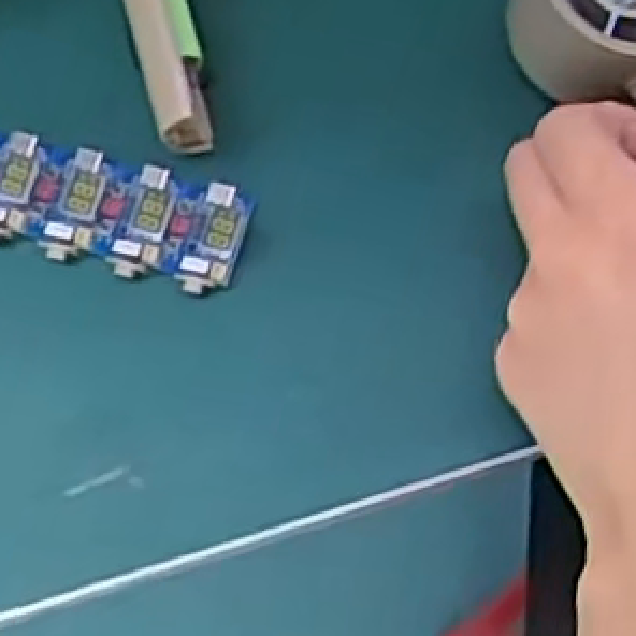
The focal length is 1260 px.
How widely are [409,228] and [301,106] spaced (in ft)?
0.172

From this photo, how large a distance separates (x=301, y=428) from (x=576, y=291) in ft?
0.331

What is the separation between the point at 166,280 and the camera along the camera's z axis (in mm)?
386

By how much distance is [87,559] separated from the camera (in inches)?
14.66

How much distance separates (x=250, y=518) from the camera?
0.370 meters

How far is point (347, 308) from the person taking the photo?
0.383 metres

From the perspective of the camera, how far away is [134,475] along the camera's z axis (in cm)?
37.5

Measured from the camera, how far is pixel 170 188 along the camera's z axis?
392 mm

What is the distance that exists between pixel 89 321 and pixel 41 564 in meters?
0.073

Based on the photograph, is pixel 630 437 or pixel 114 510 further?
pixel 114 510

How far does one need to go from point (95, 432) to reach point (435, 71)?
0.513 feet

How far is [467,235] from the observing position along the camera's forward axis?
38.9cm

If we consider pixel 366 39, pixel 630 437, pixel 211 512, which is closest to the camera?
pixel 630 437

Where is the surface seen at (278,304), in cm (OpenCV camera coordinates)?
(-1.2, -0.4, 38.4)

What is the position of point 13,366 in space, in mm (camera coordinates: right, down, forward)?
(-91, 15, 388)

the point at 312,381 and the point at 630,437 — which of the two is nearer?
the point at 630,437

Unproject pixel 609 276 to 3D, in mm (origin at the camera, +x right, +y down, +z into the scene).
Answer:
(72, -10, 307)

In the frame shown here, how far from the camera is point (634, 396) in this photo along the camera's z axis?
0.959 feet

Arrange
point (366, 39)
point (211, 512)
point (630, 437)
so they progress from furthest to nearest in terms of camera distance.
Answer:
1. point (366, 39)
2. point (211, 512)
3. point (630, 437)

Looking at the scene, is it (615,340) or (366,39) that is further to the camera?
(366,39)

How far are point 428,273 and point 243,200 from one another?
0.061 meters

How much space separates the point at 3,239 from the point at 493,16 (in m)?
0.170

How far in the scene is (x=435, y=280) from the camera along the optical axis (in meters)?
0.385
